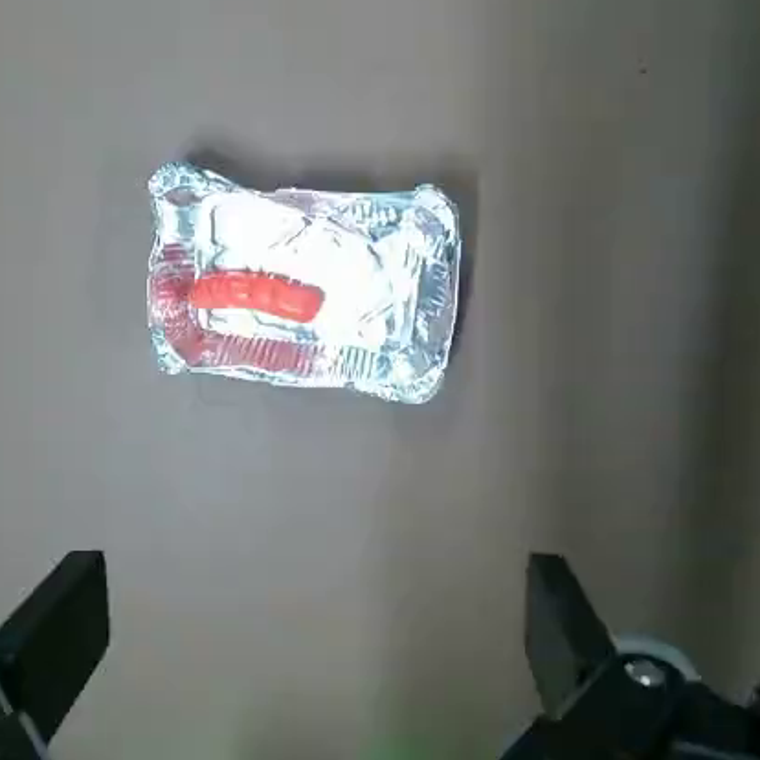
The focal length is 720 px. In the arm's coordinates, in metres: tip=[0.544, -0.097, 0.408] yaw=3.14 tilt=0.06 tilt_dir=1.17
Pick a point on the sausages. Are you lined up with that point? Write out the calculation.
Sausages: at (256, 294)
Spot straight below the gripper: (369, 303)
Offset right in the picture ≈ -0.087 m
Offset up in the picture ≈ 0.007 m
Picture right, in the arm's axes = (cos(yaw), sin(yaw)) = (cos(3.14), sin(3.14)) = (-1.000, 0.002)
Picture up, in the arm's axes = (-sin(yaw), cos(yaw)) = (-0.002, -1.000)
Move = offset right × picture right + offset up × picture up = -0.087 × (-1.000, 0.002) + 0.007 × (-0.002, -1.000) = (0.087, -0.007) m
Target = tip + move = (0.544, -0.097) + (0.087, -0.007) = (0.631, -0.104) m
Length of the move = √(0.087² + (-0.007)²) = 0.087 m
Lined up (within 0.02 m)? 0.087 ≥ 0.02, so no
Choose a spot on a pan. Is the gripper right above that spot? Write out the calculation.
Pan: at (384, 294)
Spot straight below the gripper: (369, 303)
Offset right in the picture ≈ 0.011 m
Offset up in the picture ≈ 0.007 m
Picture right, in the arm's axes = (cos(yaw), sin(yaw)) = (cos(3.14), sin(3.14)) = (-1.000, 0.002)
Picture up, in the arm's axes = (-sin(yaw), cos(yaw)) = (-0.002, -1.000)
Move = offset right × picture right + offset up × picture up = 0.011 × (-1.000, 0.002) + 0.007 × (-0.002, -1.000) = (-0.011, -0.007) m
Target = tip + move = (0.544, -0.097) + (-0.011, -0.007) = (0.533, -0.104) m
Length of the move = √((-0.011)² + (-0.007)²) = 0.013 m
Lined up (within 0.02 m)? 0.013 < 0.02, so yes
